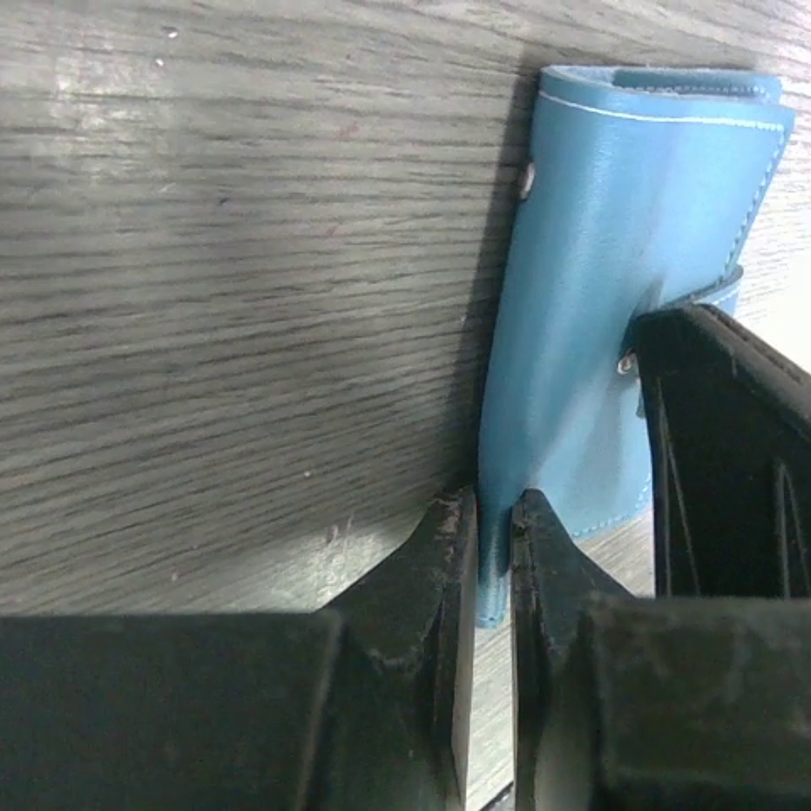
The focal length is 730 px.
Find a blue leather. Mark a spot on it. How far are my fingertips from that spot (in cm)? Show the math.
Where the fingertips would meet: at (487, 497), depth ~ 14.9 cm
Blue leather: at (656, 142), depth ~ 11.6 cm
Ahead = object depth - fingertip depth = 11.6 - 14.9 = -3.3 cm
Right of the fingertips ~ 2.7 cm
Down from the fingertips ~ -6.0 cm
Total distance = sqrt(ahead**2 + right**2 + down**2) = sqrt((-3.3)**2 + 2.7**2 + (-6.0)**2) = 7.4 cm
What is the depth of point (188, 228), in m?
0.078
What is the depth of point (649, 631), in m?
0.034
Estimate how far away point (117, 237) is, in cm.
7.3
